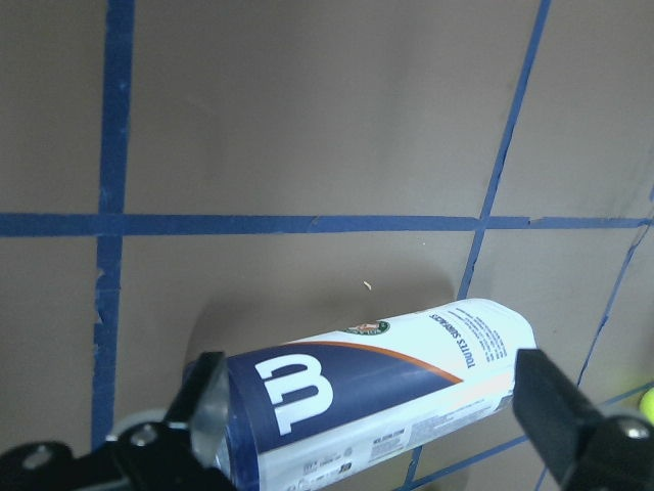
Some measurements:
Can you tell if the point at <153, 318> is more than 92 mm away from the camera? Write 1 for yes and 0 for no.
1

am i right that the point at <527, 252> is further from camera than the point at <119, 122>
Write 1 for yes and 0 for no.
1

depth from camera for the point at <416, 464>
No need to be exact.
403 mm

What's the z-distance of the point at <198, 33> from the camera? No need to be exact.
195 mm

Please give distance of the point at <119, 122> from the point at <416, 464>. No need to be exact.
353 mm

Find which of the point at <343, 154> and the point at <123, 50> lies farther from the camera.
the point at <343, 154>

